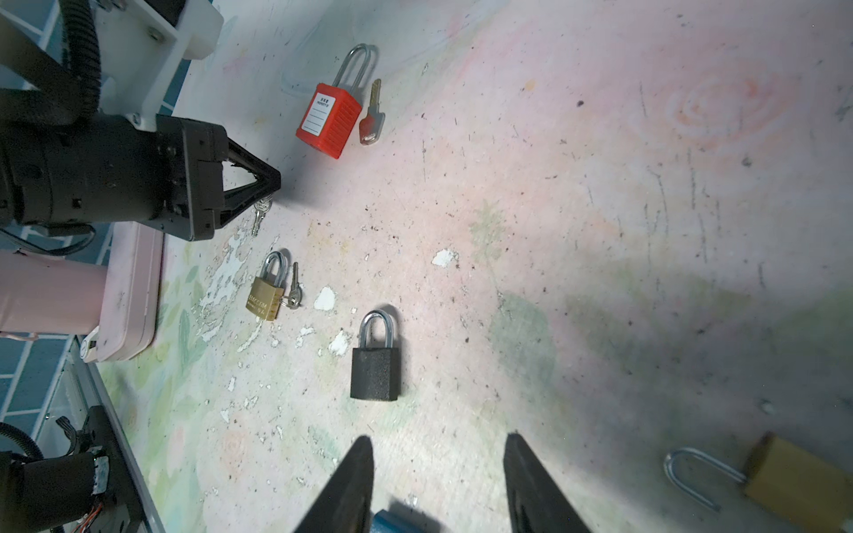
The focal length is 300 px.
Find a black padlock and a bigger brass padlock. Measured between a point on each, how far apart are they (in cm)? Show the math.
Black padlock: pixel (374, 383), depth ≈ 17.6 cm
Bigger brass padlock: pixel (265, 296), depth ≈ 24.9 cm
Offset across the image ≈ 11.4 cm
Depth offset = 24.9 - 17.6 = 7.3 cm
Distance = √(offset across the image² + depth offset²) = √(11.4² + 7.3²) = 13.5 cm
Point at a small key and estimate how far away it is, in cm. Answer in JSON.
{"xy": [371, 123], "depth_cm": 23.4}
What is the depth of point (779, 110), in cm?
11.9
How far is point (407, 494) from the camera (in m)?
0.17
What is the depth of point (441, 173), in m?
0.19
